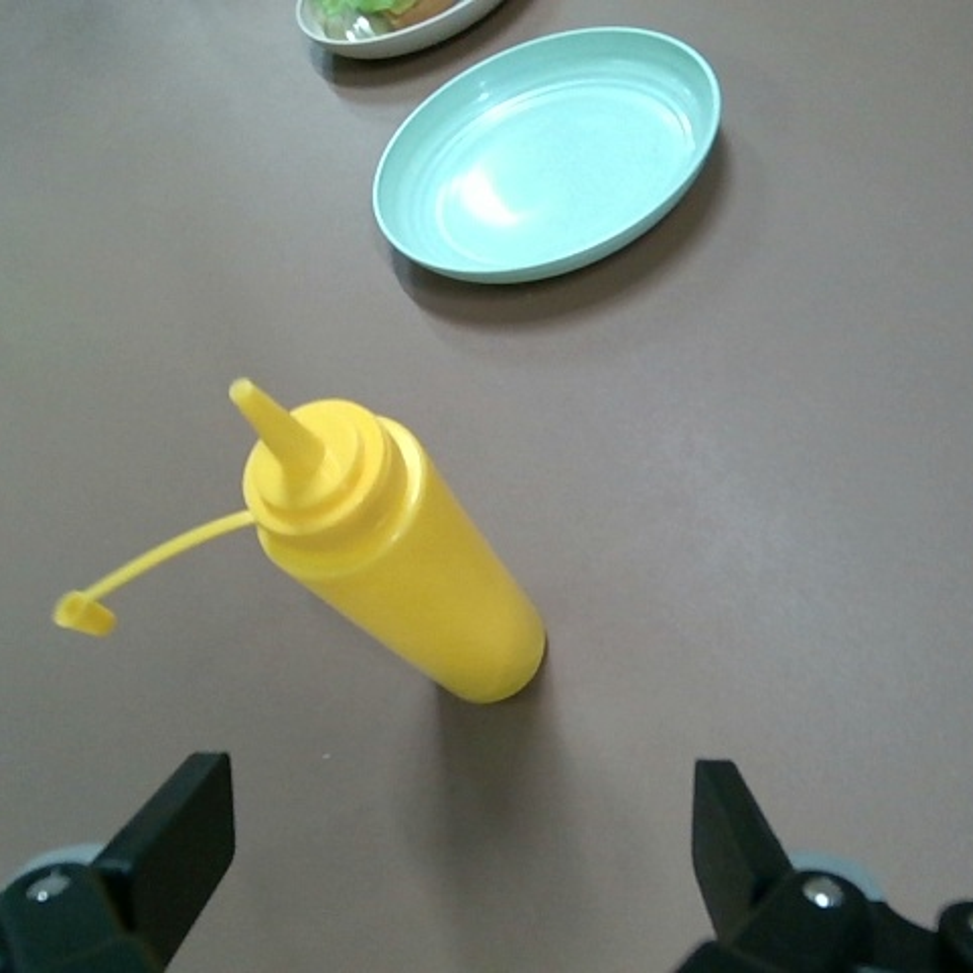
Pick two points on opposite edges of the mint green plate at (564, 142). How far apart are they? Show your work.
Actual size ≈ 19.5 cm
Edge pixels: (387, 237), (712, 75)
Size in pixels = sqrt((712 - 387)^2 + (237 - 75)^2) = 363 px
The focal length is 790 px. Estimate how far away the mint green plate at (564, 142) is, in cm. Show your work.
Depth = focal length * actual size / size in pixels = 790 * 19.5 / 363 = 42.4 cm
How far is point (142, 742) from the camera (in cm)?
34.3
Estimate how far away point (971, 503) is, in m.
0.285
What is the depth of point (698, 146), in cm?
40.6
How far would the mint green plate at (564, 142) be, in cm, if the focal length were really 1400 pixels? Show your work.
Depth = focal length * actual size / size in pixels = 1400 * 19.5 / 363 = 75.2 cm
